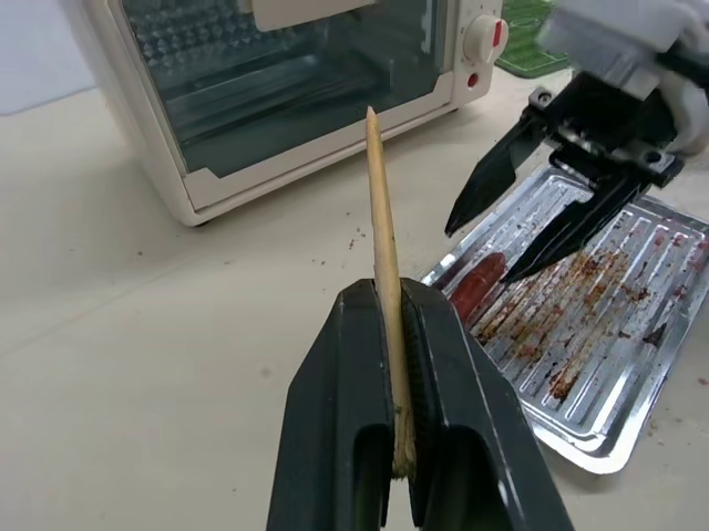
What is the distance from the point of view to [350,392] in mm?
62

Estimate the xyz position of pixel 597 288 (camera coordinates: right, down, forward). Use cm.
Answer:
(16.2, 1.3, 28.1)

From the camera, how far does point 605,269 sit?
29.0cm

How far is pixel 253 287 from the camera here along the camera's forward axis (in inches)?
12.20

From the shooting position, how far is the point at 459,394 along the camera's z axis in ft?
0.204

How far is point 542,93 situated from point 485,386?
0.722 ft

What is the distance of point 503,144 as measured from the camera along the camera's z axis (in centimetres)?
25.0

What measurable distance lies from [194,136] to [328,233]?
11.8cm

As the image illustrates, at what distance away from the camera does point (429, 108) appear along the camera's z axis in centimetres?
38.8

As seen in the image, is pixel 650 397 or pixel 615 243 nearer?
pixel 650 397

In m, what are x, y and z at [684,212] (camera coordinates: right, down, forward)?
(0.246, -0.041, 0.313)

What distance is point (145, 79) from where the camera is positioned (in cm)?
25.9

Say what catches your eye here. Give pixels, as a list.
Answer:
- wooden skewer (381, 232)

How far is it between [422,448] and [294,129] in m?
0.306

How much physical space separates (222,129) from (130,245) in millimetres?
126

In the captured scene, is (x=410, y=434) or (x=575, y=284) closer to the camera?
(x=410, y=434)

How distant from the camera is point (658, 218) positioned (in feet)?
1.041

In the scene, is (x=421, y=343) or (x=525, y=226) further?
(x=525, y=226)
